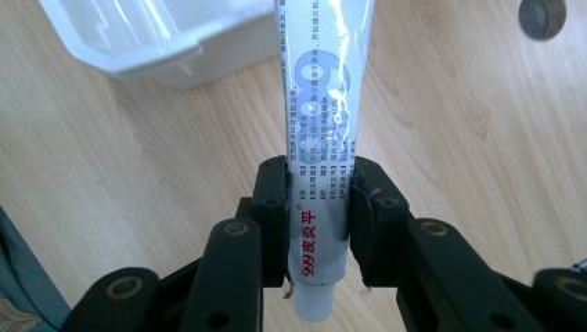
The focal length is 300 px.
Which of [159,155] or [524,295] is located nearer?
[524,295]

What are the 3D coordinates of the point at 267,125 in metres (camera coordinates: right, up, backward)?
(-0.022, 0.036, -0.266)

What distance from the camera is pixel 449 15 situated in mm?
274

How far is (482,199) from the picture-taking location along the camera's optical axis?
29.6 cm

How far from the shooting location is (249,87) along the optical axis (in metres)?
0.261

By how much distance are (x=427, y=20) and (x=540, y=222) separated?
0.769 ft

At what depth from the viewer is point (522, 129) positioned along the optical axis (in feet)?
0.964

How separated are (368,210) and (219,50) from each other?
0.429 ft

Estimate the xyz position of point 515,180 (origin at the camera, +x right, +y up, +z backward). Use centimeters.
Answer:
(22.3, -1.5, -29.8)

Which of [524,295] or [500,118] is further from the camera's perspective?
[500,118]

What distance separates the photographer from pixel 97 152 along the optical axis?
0.829 feet

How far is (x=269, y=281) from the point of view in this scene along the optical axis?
0.082m

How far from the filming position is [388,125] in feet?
0.912

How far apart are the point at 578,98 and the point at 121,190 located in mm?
443

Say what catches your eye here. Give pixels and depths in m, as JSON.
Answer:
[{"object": "tube", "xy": [321, 130], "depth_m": 0.086}]

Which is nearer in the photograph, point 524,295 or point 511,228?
point 524,295

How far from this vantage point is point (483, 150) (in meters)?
0.291
